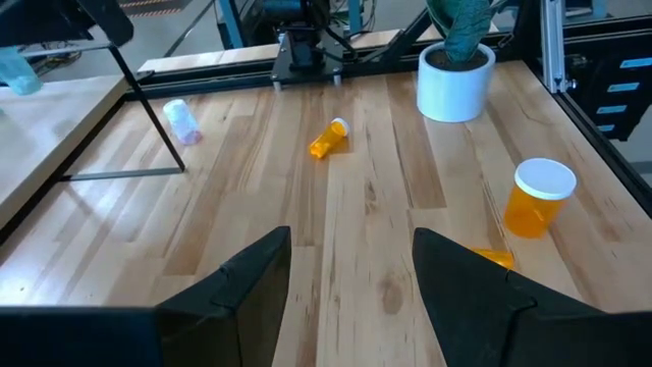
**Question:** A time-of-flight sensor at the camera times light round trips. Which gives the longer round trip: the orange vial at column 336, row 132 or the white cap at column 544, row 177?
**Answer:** The orange vial

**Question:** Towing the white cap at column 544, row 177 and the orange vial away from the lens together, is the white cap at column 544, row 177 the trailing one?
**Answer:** Yes

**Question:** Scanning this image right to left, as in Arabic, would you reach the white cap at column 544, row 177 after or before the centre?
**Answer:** Before

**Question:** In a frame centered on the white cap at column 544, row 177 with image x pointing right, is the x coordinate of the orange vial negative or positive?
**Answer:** Negative

